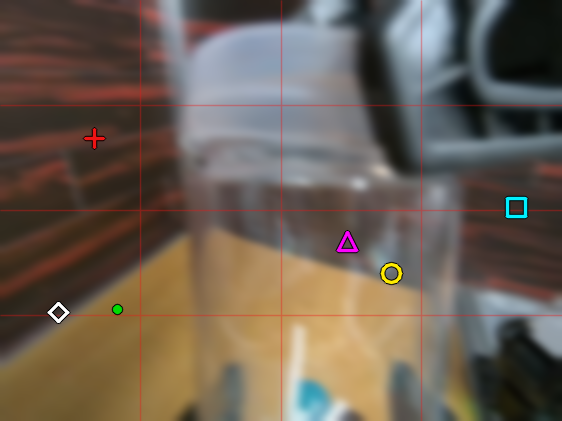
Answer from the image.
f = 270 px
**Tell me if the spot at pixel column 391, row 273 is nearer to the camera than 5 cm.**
No.

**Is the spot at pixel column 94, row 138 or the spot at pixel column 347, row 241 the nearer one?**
spot at pixel column 347, row 241

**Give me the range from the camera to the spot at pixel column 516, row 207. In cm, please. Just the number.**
51.4

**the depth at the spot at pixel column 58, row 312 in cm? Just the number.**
53.6

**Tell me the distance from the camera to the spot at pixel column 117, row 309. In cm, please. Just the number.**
54.5

